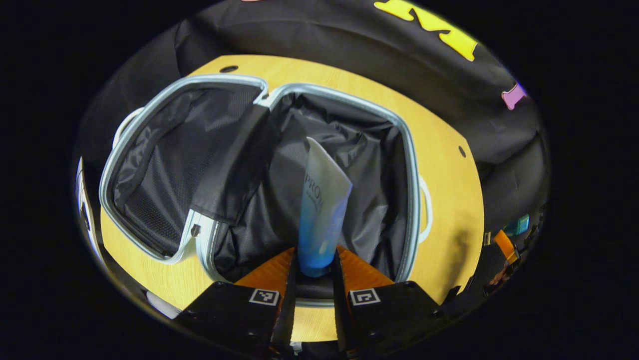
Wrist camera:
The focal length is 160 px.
### camera to the dark strap seen at (234, 165) distance pls
Measure in inches. Round it.
It's roughly 6 inches from the lens.

### What is the distance between the camera and point (330, 228), in inches? Round it.
About 4 inches.

### What distance is there between the wooden worktop seen at (449, 165) and the dark strap seen at (234, 165), in inches? Round it.
That's roughly 20 inches.

### The wooden worktop seen at (449, 165) and the white skin-care tube seen at (322, 200): which of them is farther from the lens?
the wooden worktop

### Quick sanity check: point (283, 275) more than 1.6 inches out from the camera? Reply YES or NO.
YES.

